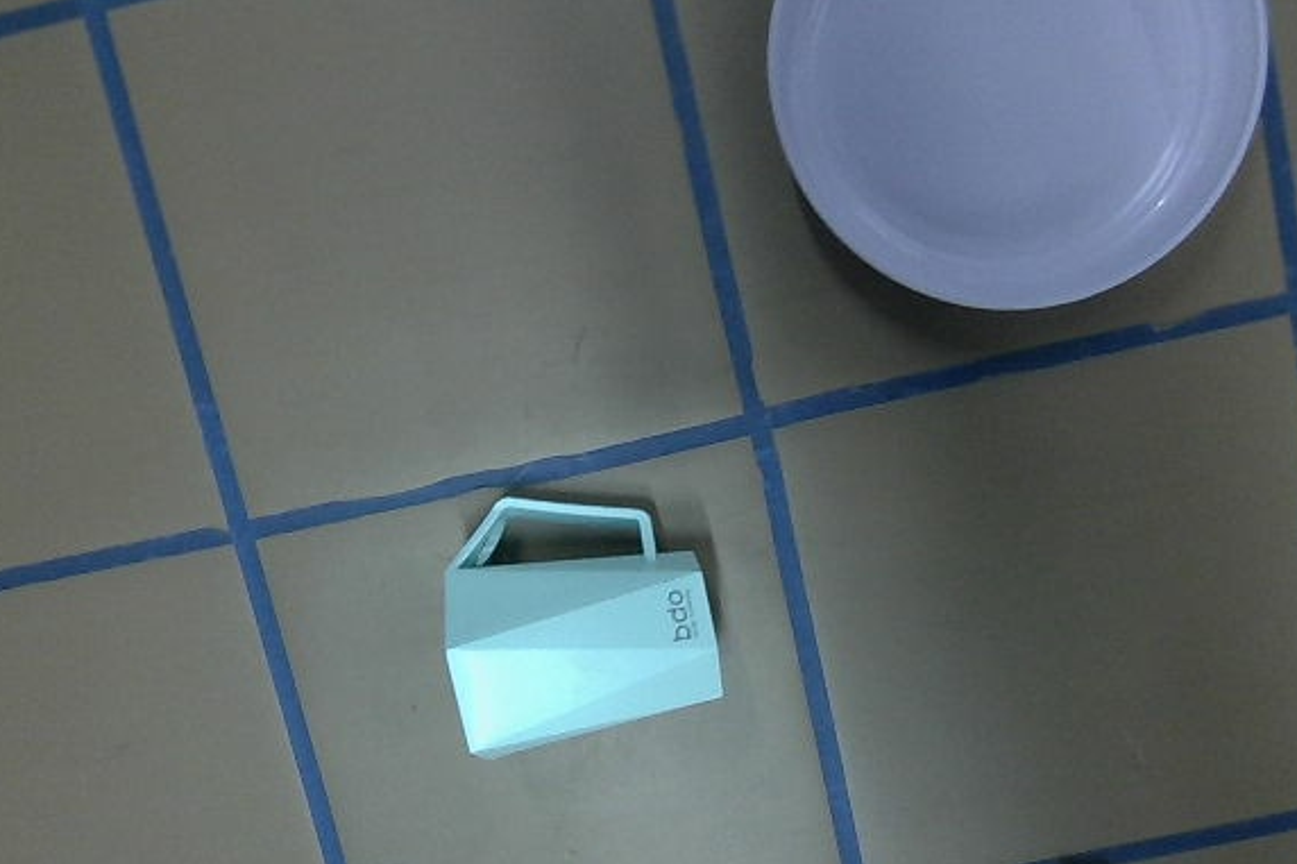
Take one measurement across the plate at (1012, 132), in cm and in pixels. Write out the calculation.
Real size ≈ 19.0 cm
Opposite edges: (781, 134), (1250, 134)
Apparent size = 1250 - 781 = 469 px
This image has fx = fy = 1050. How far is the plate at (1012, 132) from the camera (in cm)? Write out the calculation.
Distance = focal length · real size / apparent size = 1050 · 19.0 / 469 = 42.5 cm
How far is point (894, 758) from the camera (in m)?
0.493
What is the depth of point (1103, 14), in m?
0.437
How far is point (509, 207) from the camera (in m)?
0.460
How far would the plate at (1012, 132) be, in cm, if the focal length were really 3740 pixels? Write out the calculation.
Distance = focal length · real size / apparent size = 3740 · 19.0 / 469 = 151.5 cm
